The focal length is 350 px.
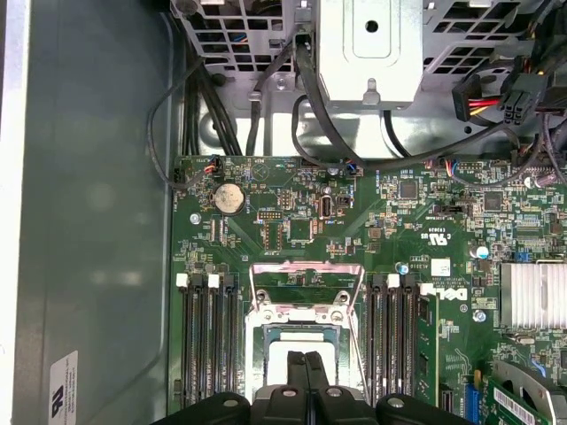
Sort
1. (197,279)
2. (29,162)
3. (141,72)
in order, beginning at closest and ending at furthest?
(29,162)
(141,72)
(197,279)

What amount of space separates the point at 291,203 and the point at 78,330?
0.146m

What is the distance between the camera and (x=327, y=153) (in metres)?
0.252

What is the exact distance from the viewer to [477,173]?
0.790 ft

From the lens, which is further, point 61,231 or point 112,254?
point 112,254

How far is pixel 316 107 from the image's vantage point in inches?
6.85

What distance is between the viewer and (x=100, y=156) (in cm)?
15.2

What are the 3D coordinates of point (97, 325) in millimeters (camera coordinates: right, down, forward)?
(-82, 48, 152)

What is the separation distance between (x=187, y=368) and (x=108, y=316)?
93mm

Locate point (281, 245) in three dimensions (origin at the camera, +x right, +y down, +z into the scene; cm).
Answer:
(-0.2, 2.0, 24.1)

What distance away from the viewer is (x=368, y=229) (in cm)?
24.0

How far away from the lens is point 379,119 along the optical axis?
256 millimetres

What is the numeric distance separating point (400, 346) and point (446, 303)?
4.4cm

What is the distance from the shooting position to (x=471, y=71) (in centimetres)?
22.6

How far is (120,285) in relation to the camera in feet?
0.573

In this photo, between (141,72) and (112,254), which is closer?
(112,254)

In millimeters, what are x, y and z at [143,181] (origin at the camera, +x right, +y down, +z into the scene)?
(-81, -21, 201)

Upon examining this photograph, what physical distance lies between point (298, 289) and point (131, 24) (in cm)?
18.3

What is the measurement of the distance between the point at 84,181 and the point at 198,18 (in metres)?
0.111

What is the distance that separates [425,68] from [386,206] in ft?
0.328

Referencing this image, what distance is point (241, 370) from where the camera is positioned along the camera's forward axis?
0.236 m

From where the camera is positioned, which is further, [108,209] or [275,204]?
[275,204]

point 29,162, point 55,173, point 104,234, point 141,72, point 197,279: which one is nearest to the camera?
point 29,162
